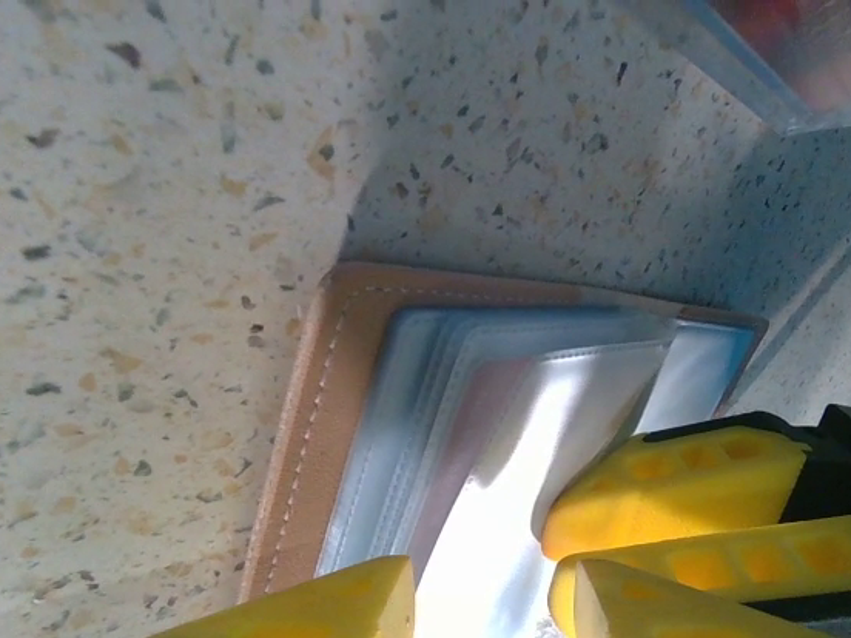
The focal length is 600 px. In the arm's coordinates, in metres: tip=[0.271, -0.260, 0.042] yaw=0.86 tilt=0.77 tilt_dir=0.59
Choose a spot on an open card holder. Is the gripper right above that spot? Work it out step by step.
Open card holder: pixel (309, 449)
Spot straight below the gripper: (404, 501)
Error right in the picture ≈ -0.012 m
Error up in the picture ≈ 0.016 m
Picture right, in the arm's axes = (cos(yaw), sin(yaw)) = (cos(0.86), sin(0.86)) = (0.652, 0.758)
Picture up, in the arm's axes = (-sin(yaw), cos(yaw)) = (-0.758, 0.652)
Move = error right × picture right + error up × picture up = -0.012 × (0.652, 0.758) + 0.016 × (-0.758, 0.652) = (-0.020, 0.001) m
Target = tip + move = (0.271, -0.260) + (-0.020, 0.001) = (0.251, -0.259) m
Distance to move = √((-0.020)² + 0.001²) = 0.02002 m
Lined up (within 0.02 m)? 0.02002 ≥ 0.02, so no
